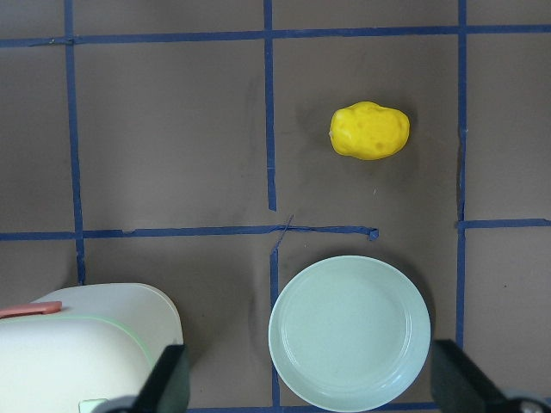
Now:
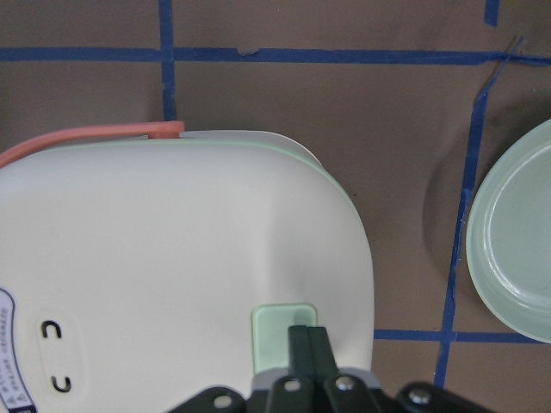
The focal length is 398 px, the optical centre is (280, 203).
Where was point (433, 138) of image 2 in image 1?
[248, 277]
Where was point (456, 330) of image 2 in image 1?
[283, 405]
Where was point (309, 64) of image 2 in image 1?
[166, 237]
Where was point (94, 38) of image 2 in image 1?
[33, 227]
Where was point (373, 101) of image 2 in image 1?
[208, 257]
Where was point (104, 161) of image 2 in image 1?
[13, 332]
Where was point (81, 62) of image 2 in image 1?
[25, 241]
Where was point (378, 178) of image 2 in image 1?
[216, 304]
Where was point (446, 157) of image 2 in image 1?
[258, 289]
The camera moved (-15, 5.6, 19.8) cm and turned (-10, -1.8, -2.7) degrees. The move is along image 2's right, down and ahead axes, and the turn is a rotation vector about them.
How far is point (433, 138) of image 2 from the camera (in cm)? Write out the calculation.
Match in image 1: (248, 277)
Lens distortion: small
With the camera's turn undone = (248, 277) rotated by (10, 1.8, 2.7) degrees = (259, 205)
Shift in x = 259 - 433 = -174 px
Pixels from centre = 259 - 280 = -21 px
Depth = (focal length × move right - pixels from centre × move ahead) / shift = (398 × (-15) - (-21) × 19.8) / (-174) = (-5970 - (-415.8)) / (-174) = -5554.2 / (-174) = 31.9 cm
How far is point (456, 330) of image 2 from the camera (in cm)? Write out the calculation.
Match in image 1: (283, 405)
Lens distortion: small
With the camera's turn undone = (283, 405) rotated by (10, 1.8, 2.7) degrees = (288, 324)
Shift in x = 288 - 456 = -168 px
Pixels from centre = 288 - 280 = 8 px
Depth = (focal length × move right - pixels from centre × move ahead) / shift = (398 × (-15) - 8 × 19.8) / (-168) = (-5970 - 158.4) / (-168) = -6128.4 / (-168) = 36.5 cm
